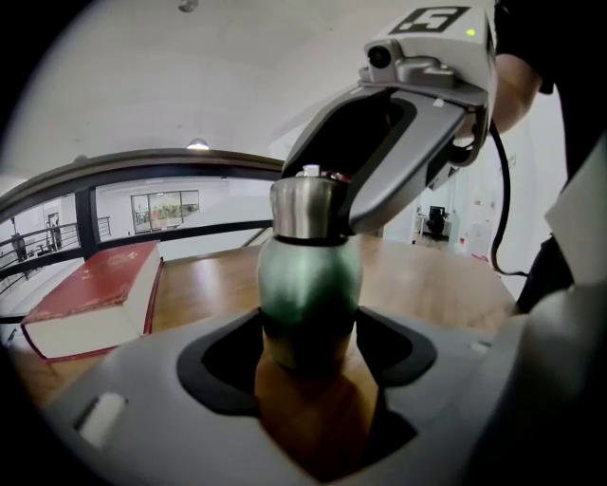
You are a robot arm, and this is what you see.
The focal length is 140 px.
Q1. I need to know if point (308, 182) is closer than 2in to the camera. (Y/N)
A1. N

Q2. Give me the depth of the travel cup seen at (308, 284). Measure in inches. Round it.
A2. The travel cup seen at (308, 284) sits about 3in away.

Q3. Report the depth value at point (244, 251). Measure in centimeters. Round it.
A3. Roughly 35cm.

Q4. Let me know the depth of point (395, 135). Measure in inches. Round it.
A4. That's 2in.

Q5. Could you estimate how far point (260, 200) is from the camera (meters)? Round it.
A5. 1.93m from the camera.

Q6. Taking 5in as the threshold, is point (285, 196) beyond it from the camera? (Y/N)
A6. N

